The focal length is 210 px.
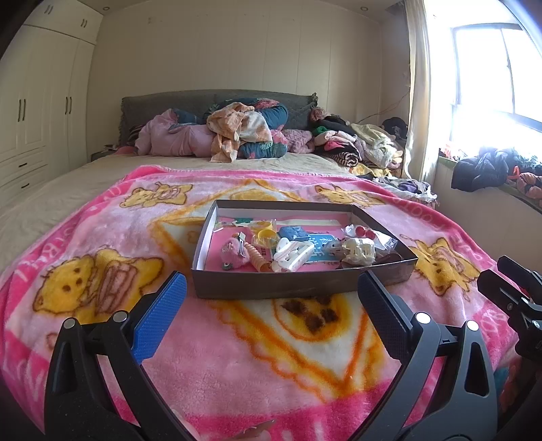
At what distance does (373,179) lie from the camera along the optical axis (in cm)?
157.6

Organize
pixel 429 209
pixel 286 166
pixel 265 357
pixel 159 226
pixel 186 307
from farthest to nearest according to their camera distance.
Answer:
pixel 286 166 > pixel 429 209 > pixel 159 226 > pixel 186 307 > pixel 265 357

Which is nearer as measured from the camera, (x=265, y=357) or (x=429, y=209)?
(x=265, y=357)

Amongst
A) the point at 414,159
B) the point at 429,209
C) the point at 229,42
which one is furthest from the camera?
the point at 229,42

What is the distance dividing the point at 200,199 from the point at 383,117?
8.083ft

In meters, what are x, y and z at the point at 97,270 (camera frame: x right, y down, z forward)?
(-0.243, 0.077, 0.211)

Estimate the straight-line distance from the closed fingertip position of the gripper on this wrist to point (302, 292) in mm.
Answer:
115

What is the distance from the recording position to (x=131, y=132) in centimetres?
167.3

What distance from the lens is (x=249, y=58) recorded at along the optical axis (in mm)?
1851

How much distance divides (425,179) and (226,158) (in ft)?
5.554

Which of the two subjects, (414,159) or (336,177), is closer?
(336,177)

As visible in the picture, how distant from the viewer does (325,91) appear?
2120 millimetres

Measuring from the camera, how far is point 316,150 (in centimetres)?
183.2

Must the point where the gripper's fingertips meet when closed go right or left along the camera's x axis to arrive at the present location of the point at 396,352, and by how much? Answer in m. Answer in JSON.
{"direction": "right", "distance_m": 0.050}

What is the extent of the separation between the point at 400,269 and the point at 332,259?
10.5cm

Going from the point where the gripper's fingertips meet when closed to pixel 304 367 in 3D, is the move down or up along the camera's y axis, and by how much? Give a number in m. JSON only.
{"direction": "down", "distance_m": 0.101}

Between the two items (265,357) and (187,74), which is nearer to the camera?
(265,357)

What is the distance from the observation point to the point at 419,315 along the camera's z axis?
0.063 metres

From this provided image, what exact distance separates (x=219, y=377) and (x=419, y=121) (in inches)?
83.88

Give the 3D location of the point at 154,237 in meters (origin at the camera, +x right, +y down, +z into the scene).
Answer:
(-0.198, 0.037, 0.316)

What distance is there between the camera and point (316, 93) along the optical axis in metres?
2.051

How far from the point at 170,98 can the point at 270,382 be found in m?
2.357

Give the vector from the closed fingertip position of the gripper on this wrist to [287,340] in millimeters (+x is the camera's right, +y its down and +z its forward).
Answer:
(17, 86, 47)

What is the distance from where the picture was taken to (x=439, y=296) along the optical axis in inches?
8.36

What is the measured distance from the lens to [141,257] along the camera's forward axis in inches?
10.42

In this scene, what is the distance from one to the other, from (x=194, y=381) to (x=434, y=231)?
57.0cm

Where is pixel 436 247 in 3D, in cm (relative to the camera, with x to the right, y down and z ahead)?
(36.8, 6.9, 35.2)
